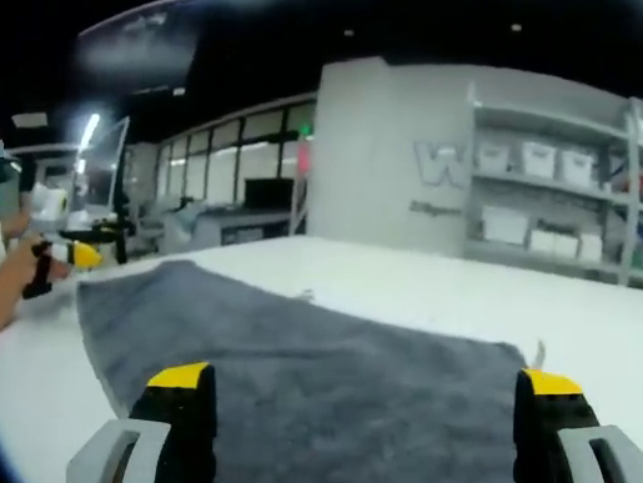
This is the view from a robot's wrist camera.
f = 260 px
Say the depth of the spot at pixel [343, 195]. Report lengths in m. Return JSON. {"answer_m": 2.83}
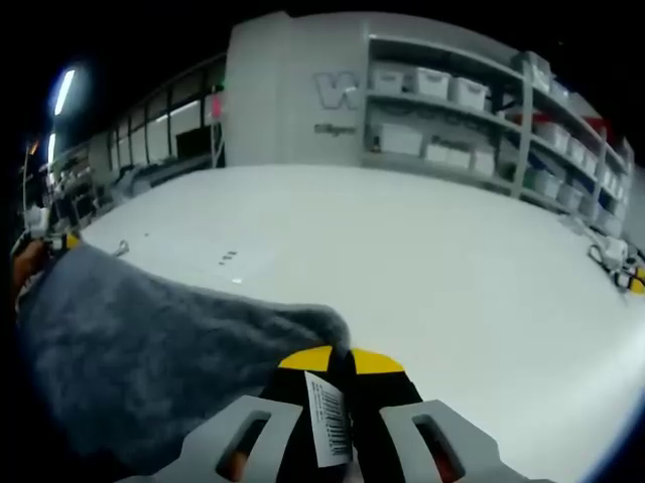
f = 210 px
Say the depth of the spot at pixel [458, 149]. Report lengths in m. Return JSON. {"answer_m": 1.91}
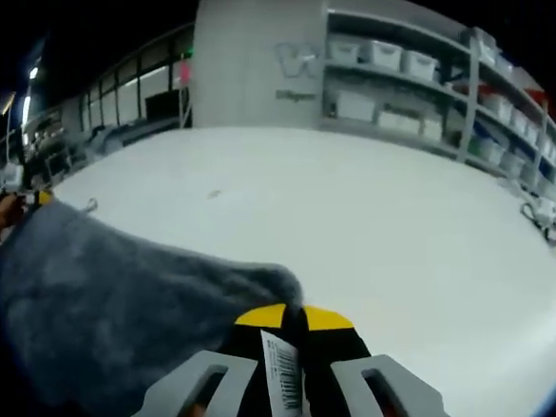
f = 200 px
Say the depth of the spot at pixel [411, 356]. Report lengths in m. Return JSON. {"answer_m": 0.08}
